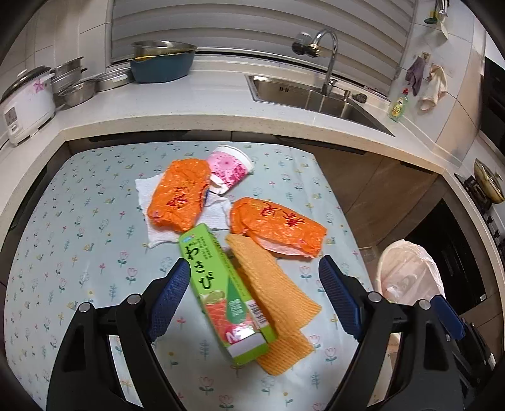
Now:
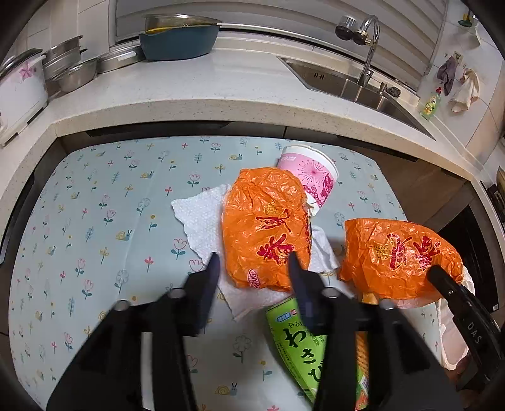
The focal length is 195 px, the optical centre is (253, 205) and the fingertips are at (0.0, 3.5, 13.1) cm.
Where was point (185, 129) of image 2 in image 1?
[159, 136]
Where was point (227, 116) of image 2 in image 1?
[185, 126]
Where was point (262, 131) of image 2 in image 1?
[214, 136]
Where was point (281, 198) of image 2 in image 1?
[193, 176]
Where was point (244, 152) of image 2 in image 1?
[195, 151]
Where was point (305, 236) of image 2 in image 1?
[197, 195]
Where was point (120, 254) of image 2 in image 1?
[105, 211]
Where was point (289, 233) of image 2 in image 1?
[188, 193]
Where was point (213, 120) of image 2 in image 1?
[176, 130]
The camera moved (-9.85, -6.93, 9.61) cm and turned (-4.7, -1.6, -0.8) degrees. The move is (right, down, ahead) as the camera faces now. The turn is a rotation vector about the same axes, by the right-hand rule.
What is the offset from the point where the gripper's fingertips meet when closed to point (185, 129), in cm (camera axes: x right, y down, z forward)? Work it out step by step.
Same point in image 1: (159, 136)
Lens distortion: too large to triangulate
Estimated depth ≈ 30.1 cm
Right of the camera ≈ -11.7 cm
Down from the camera ≈ -13.0 cm
Offset = (right, down, depth) - fingertips = (-11.7, -13.0, 30.1) - (0.0, 3.5, 13.1) = (-11.7, -16.5, 17.0) cm
Would the fingertips close on that exact spot? no
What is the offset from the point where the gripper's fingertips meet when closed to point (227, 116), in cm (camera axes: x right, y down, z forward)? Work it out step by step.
Same point in image 1: (185, 126)
Lens distortion: too large to triangulate
Estimated depth ≈ 29.0 cm
Right of the camera ≈ -4.2 cm
Down from the camera ≈ -14.4 cm
Offset = (right, down, depth) - fingertips = (-4.2, -14.4, 29.0) - (0.0, 3.5, 13.1) = (-4.2, -17.9, 15.9) cm
Would the fingertips close on that exact spot? no
